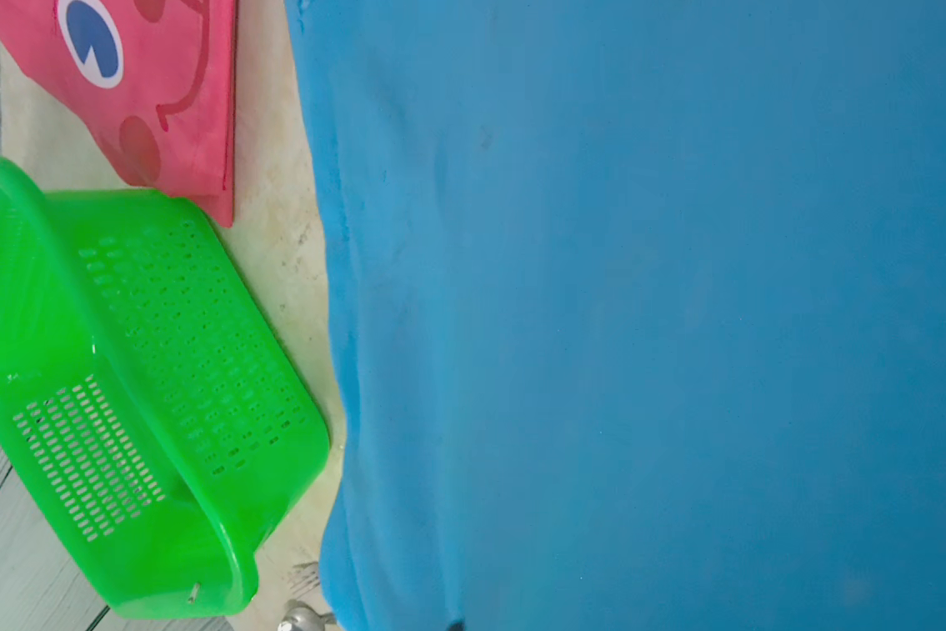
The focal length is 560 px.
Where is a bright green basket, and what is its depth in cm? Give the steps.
Pixel: (145, 403)
Edge pixels: (4, 159), (254, 592)
Span in pixels = √((254 − 4)² + (592 − 159)²) = 500 px
Actual span ≈ 22.7 cm
Distance = focal length × actual span ÷ span in pixels = 560 × 22.7 ÷ 500 = 25.4 cm
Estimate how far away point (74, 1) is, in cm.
30.5
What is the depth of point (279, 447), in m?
0.311
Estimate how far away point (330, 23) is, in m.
0.216
